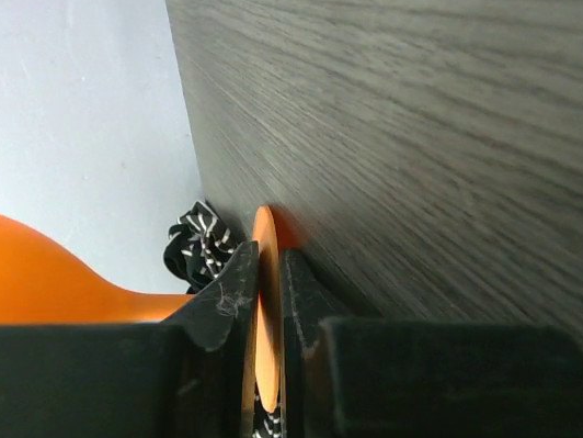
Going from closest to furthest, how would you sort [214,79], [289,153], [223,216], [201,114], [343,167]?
[343,167], [289,153], [214,79], [201,114], [223,216]

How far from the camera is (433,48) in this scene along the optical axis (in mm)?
61

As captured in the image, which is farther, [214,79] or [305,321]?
[214,79]

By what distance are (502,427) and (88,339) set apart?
3.2 cm

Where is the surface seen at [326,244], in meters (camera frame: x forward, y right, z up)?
(0.123, 0.010, -0.007)

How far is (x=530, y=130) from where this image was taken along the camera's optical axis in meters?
0.051

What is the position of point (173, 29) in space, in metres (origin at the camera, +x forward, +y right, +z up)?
(0.247, -0.070, 0.112)

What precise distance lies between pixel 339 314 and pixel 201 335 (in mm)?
30

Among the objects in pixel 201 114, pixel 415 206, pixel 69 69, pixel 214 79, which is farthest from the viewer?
pixel 69 69

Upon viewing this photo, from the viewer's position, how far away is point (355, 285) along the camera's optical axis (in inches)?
4.40

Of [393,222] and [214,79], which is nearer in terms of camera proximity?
[393,222]

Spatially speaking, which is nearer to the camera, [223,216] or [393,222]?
[393,222]

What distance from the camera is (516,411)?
32mm

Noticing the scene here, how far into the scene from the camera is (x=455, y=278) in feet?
0.238

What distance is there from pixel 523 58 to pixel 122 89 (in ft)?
1.061

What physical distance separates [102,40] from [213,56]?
0.166m

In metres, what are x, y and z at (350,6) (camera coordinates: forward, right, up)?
(0.077, 0.011, 0.038)

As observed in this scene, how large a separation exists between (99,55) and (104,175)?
9.6cm

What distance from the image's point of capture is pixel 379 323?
3.7 cm

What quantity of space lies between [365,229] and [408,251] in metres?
0.016

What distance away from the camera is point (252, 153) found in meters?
0.166

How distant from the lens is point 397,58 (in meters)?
0.069

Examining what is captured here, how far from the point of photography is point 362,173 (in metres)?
0.091
